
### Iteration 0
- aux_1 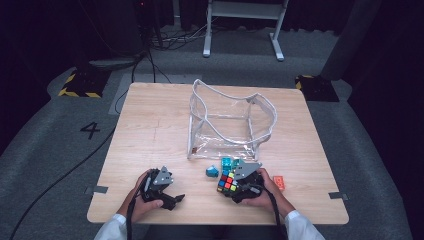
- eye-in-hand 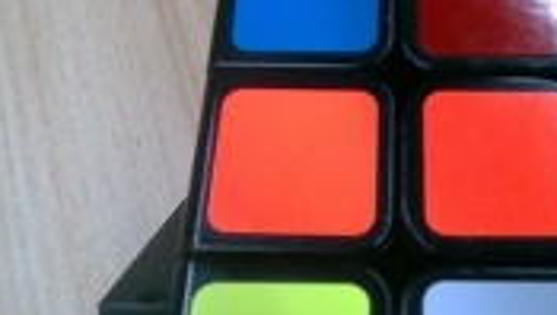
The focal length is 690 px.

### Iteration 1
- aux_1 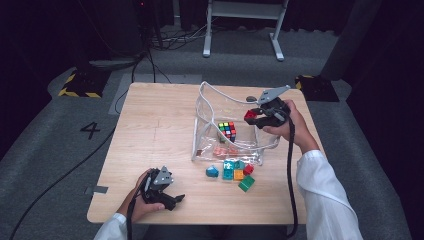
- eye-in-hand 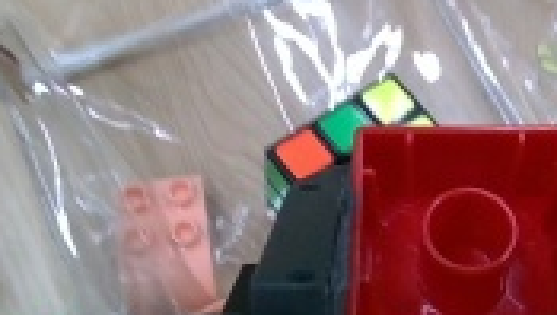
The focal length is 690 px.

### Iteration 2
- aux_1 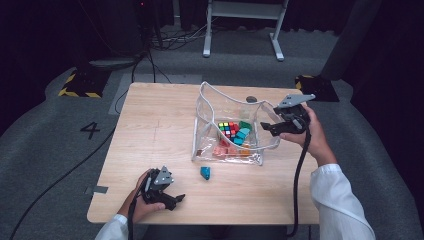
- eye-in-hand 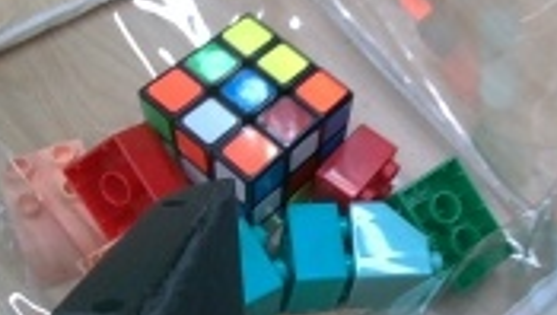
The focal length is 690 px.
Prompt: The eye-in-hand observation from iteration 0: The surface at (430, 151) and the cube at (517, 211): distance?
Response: approx. 1.1 centimetres

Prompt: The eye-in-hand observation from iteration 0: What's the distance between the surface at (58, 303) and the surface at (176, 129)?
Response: approx. 3.6 centimetres

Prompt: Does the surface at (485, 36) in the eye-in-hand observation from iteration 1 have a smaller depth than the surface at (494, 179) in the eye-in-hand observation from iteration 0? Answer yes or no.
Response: no

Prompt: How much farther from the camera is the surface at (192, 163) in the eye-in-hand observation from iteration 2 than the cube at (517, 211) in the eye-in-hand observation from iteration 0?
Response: 19.7 centimetres

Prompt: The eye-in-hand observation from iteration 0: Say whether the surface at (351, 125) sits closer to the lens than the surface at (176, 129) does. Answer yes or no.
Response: yes

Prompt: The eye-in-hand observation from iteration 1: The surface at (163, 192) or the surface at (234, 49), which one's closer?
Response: the surface at (163, 192)

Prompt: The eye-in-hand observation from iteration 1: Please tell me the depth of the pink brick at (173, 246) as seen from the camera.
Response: approx. 25.6 centimetres

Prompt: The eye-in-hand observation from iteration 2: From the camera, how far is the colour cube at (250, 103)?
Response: approx. 25.6 centimetres

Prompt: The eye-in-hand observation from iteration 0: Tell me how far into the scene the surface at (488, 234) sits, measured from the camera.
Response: approx. 6.6 centimetres

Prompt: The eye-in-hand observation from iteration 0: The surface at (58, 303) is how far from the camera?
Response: approx. 12.2 centimetres

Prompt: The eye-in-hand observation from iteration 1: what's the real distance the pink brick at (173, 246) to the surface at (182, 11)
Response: approx. 11.8 centimetres

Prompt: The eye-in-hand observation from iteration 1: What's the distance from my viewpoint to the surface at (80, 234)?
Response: approx. 27.9 centimetres

